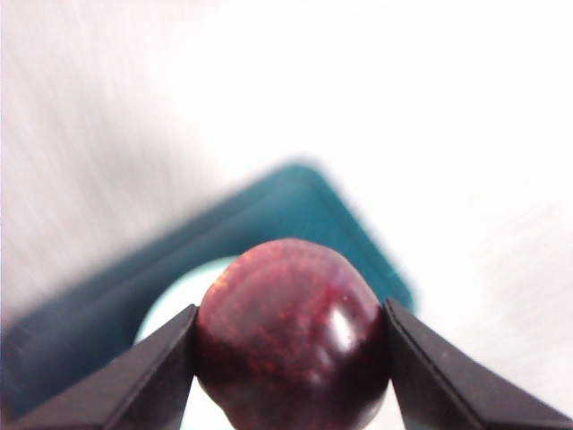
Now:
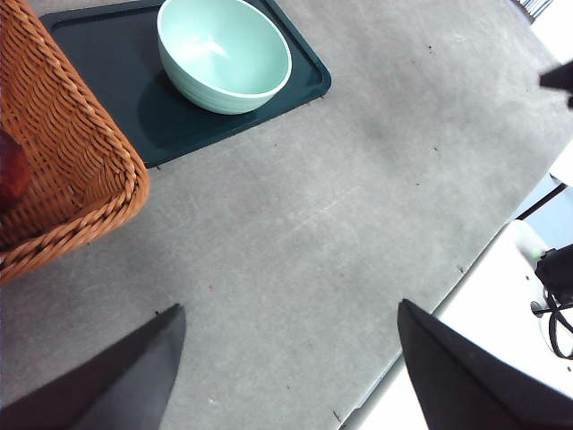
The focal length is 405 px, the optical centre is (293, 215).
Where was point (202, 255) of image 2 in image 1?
out of view
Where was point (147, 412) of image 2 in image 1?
on the gripper
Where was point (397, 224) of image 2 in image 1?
out of view
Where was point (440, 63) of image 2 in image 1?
out of view
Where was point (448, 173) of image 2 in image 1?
out of view
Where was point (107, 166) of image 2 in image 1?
out of view
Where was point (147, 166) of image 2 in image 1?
out of view
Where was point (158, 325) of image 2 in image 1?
on the gripper
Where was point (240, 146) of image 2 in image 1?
out of view
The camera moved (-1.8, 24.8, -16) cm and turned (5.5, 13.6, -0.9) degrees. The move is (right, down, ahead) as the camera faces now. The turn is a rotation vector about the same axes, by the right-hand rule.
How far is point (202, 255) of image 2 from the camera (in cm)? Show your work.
In image 1: out of view, so can't triangulate
Depth: about 32.9 cm
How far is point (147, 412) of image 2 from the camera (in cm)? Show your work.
In image 1: it moves with the camera, so can't triangulate
Depth: about 9.7 cm
